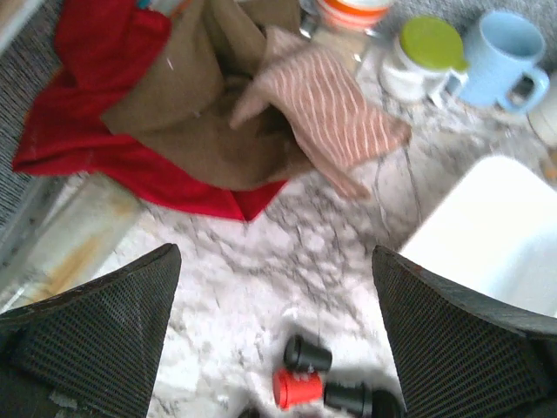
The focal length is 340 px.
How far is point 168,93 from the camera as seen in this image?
30.8 centimetres

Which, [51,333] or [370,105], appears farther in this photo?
[370,105]

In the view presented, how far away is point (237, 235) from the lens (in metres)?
0.389

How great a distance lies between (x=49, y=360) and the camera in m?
0.064

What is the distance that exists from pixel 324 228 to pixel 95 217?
0.258 meters

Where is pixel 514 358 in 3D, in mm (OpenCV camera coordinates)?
(42, 26, 60)

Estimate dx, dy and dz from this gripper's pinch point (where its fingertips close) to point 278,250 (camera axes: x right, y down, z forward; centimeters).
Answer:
(0.6, 2.8, 24.1)

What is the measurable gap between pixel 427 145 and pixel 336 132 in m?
0.163

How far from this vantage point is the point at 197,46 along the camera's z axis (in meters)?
0.303

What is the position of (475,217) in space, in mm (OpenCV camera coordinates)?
(259, 9, 444)

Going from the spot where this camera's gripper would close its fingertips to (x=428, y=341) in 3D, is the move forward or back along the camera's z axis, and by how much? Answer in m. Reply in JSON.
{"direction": "back", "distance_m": 0.056}

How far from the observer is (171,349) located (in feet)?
1.118

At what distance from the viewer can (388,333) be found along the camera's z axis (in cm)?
12.7

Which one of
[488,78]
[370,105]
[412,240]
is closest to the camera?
[412,240]

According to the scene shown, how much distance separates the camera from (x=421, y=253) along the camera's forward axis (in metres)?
0.409

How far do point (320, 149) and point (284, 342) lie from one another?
20.3 centimetres

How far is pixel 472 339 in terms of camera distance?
0.073 m

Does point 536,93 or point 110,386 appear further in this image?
point 536,93

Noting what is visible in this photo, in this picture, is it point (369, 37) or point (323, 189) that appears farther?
point (369, 37)

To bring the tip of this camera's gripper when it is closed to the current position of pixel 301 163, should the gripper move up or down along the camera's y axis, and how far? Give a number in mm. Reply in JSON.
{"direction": "up", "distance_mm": 70}

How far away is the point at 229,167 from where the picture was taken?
0.380 meters

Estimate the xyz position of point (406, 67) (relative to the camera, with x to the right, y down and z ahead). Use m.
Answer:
(0.170, -0.190, 0.451)

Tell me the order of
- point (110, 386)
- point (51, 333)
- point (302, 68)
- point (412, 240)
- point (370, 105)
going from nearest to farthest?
1. point (51, 333)
2. point (110, 386)
3. point (302, 68)
4. point (412, 240)
5. point (370, 105)

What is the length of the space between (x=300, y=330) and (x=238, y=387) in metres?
0.085

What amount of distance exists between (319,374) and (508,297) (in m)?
0.254

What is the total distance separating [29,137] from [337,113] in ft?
1.073

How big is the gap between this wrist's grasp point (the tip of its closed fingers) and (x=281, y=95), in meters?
0.195
